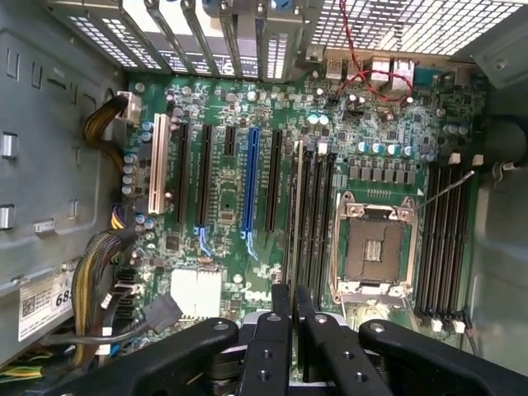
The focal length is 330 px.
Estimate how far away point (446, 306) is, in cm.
29.9
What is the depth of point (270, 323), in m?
0.108
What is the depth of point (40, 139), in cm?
19.3
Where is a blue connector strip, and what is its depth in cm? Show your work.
Location: (253, 136)
Endpoints: (248, 252), (252, 127)
Size in pixels = √((252 − 248)² + (252 − 127)²) = 125 px
True size ≈ 10.8 cm
Depth = focal length × true size ÷ size in pixels = 330 × 10.8 ÷ 125 = 28.5 cm
